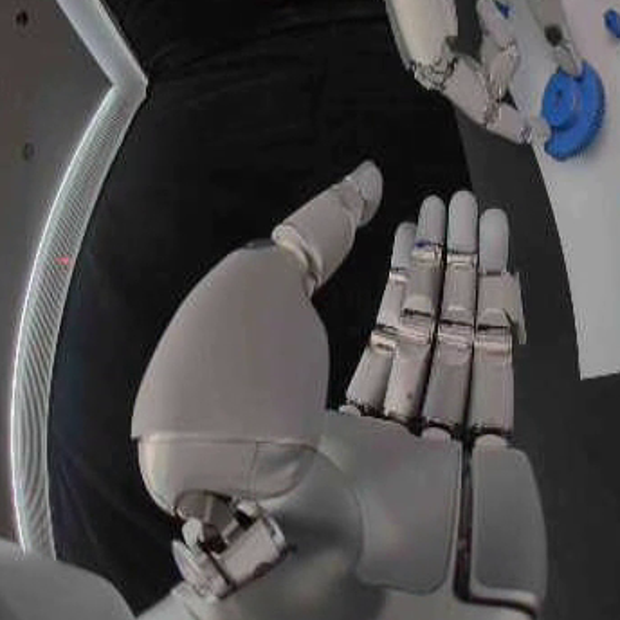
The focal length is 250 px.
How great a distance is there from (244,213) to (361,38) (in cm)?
107.4

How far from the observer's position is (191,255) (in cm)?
82.6

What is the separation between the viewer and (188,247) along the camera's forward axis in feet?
2.745

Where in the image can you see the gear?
(574,110)

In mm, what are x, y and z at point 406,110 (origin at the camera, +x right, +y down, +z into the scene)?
(392, -652, 829)

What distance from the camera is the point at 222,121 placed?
3.258 ft

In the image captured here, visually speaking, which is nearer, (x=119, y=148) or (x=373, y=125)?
(x=373, y=125)

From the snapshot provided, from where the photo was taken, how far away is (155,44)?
107.1 cm

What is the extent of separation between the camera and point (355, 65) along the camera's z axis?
94.9cm

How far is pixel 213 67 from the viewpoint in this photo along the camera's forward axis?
117.1cm

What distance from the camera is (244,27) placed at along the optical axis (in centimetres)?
110.9

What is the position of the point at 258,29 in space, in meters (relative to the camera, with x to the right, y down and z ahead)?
(-0.362, -1.386, 1.127)

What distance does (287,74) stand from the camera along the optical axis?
1.011 m

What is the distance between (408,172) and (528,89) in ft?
2.112

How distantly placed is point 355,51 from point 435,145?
26.47 inches

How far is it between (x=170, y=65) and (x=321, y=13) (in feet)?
3.490
